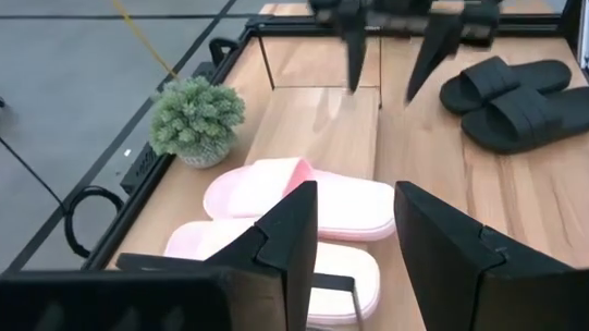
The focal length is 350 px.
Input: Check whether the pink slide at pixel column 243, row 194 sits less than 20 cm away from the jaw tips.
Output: no
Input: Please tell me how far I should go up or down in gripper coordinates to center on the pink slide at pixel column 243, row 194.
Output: down 15.8 cm
